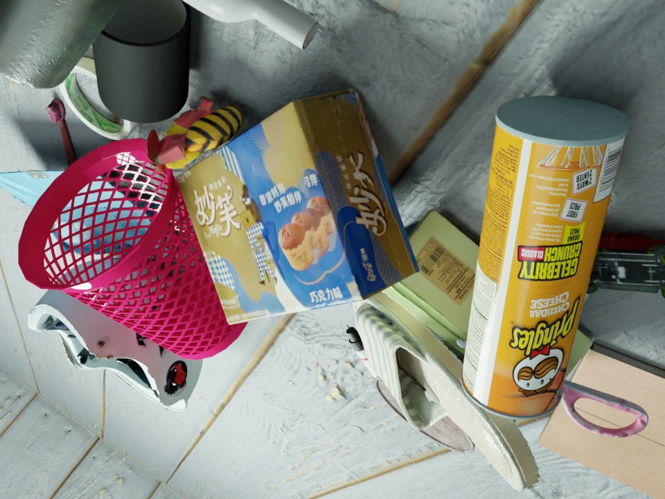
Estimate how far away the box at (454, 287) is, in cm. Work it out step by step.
Edges: (409, 238), (572, 374)
Physical size ≈ 18.7 cm
Size in pixels = √((572 - 409)² + (374 - 238)²) = 212 px
Focal length ≈ 640 px
Depth = focal length · physical size / size in pixels = 640 · 18.7 / 212 = 56.5 cm
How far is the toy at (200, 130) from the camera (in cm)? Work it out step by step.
Edges: (152, 162), (238, 106)
Physical size ≈ 9.3 cm
Size in pixels = √((238 - 152)² + (162 - 106)²) = 103 px
Depth = focal length · physical size / size in pixels = 640 · 9.3 / 103 = 57.8 cm
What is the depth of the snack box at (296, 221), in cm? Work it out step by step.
Edges: (285, 105), (352, 301)
Physical size ≈ 18.1 cm
Size in pixels = √((352 - 285)² + (301 - 105)²) = 207 px
Depth = focal length · physical size / size in pixels = 640 · 18.1 / 207 = 56.0 cm
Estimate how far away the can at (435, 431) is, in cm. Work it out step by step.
Edges: (377, 389), (473, 444)
Physical size ≈ 12.5 cm
Size in pixels = √((473 - 377)² + (444 - 389)²) = 111 px
Depth = focal length · physical size / size in pixels = 640 · 12.5 / 111 = 72.1 cm
